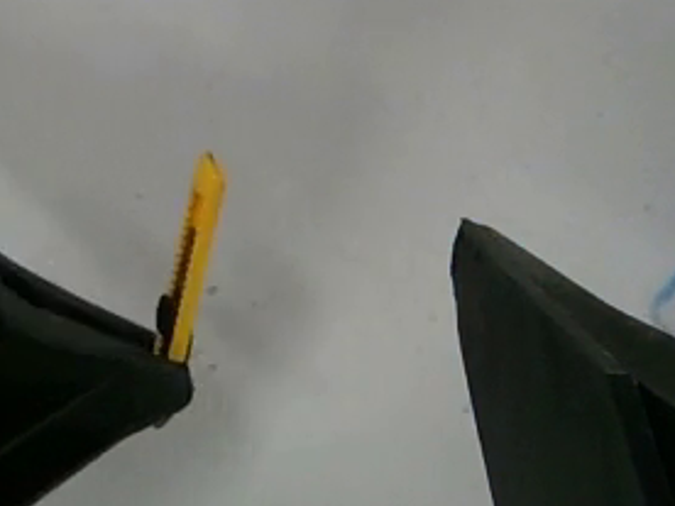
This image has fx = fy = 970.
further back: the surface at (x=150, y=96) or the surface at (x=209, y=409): The surface at (x=150, y=96).
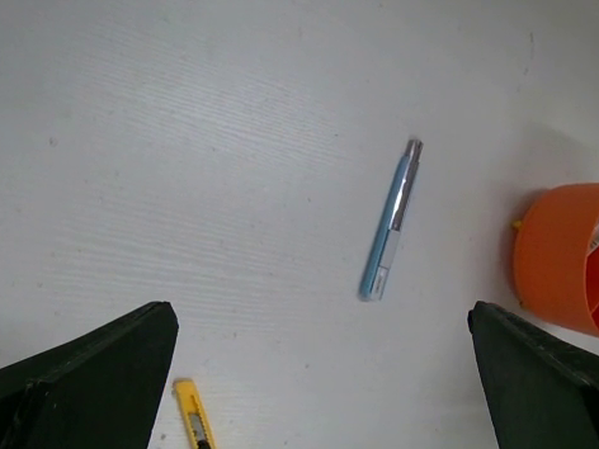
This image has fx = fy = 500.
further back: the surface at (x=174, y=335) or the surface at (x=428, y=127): The surface at (x=428, y=127).
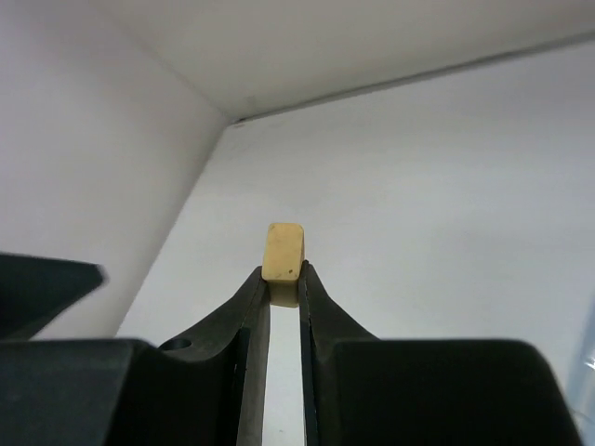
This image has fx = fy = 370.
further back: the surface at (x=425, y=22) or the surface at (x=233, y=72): The surface at (x=233, y=72).
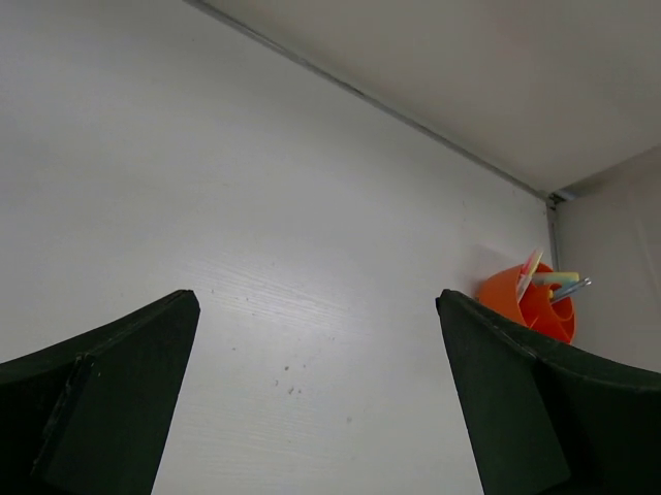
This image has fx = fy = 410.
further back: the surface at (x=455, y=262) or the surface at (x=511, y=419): The surface at (x=455, y=262).
